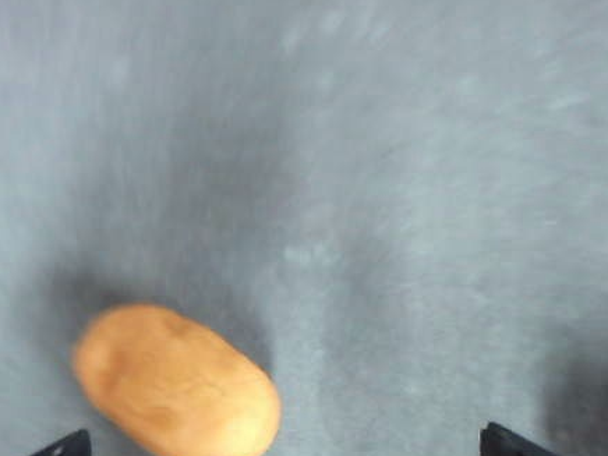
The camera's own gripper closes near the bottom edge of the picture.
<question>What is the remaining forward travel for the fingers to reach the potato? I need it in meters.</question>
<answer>0.122 metres</answer>
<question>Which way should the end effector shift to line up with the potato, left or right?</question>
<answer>left</answer>
